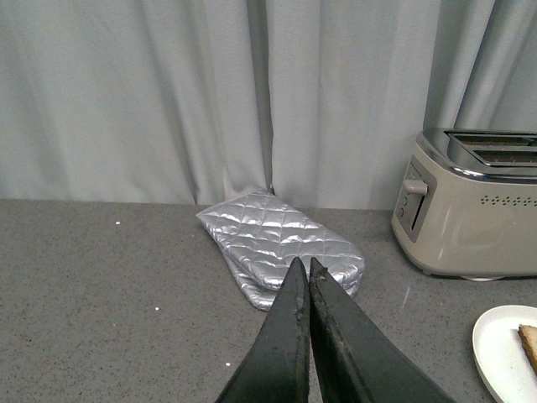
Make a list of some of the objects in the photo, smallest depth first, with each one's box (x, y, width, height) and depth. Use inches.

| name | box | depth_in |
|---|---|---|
| white plate | [472, 306, 65, 97] | 15.4 |
| beige toaster | [392, 128, 145, 152] | 16.9 |
| silver quilted pouch | [197, 190, 168, 121] | 21.2 |
| white curtain | [0, 0, 537, 209] | 21.9 |

